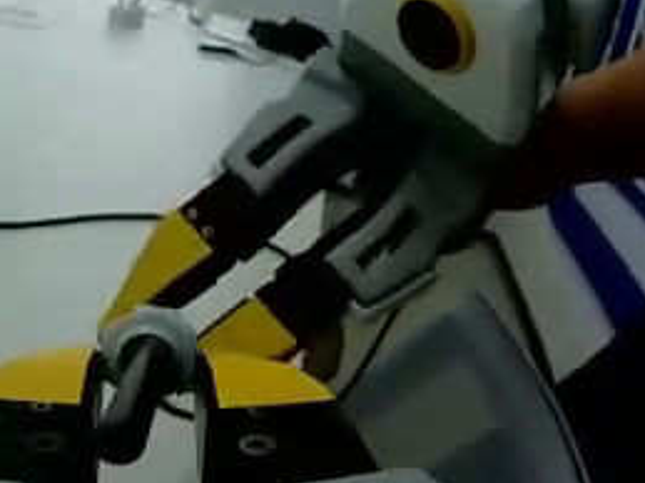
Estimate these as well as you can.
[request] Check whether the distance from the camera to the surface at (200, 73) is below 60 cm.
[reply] nope
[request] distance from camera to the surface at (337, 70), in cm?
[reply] Approximately 18.9 cm.
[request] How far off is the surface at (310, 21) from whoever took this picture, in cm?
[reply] Around 220.4 cm.
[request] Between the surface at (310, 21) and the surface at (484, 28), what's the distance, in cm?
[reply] About 226.3 cm.
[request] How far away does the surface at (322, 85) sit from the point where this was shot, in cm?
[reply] I'd estimate 18.8 cm.
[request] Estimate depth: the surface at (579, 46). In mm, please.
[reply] About 142 mm.
